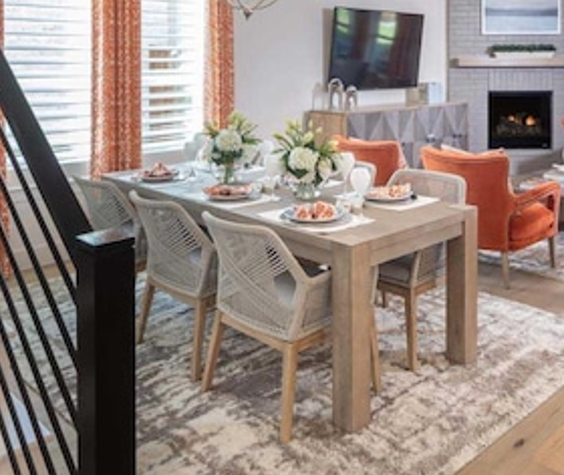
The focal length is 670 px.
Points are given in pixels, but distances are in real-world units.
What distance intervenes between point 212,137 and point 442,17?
17.3ft

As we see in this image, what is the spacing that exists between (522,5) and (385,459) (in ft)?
23.4

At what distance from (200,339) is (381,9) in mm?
5305

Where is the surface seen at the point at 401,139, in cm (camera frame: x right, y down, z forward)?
(130, -106, 709)

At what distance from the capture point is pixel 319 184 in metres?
3.18

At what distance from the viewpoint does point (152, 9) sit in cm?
556

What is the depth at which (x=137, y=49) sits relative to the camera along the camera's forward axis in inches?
209

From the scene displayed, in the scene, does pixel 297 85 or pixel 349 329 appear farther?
pixel 297 85

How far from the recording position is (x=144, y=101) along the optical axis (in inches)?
221

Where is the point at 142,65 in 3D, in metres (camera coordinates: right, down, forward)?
(-1.11, -1.40, 5.43)

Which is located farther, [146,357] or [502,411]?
[146,357]

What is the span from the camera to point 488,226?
4241mm

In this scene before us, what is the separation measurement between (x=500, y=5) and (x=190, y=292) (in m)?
6.52

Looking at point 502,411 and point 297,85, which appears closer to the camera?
point 502,411

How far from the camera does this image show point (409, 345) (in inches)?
126

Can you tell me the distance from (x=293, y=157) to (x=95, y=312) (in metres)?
2.11

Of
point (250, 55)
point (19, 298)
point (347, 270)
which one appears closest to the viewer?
point (347, 270)

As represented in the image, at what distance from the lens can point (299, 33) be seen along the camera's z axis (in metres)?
6.61

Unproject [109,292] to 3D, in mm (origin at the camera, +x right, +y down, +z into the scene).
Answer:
(-264, 82, 1081)

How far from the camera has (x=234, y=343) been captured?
3.62 metres

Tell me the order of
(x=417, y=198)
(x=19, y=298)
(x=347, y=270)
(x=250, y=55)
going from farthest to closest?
1. (x=250, y=55)
2. (x=19, y=298)
3. (x=417, y=198)
4. (x=347, y=270)

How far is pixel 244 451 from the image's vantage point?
2617 millimetres

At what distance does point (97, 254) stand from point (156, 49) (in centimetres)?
490
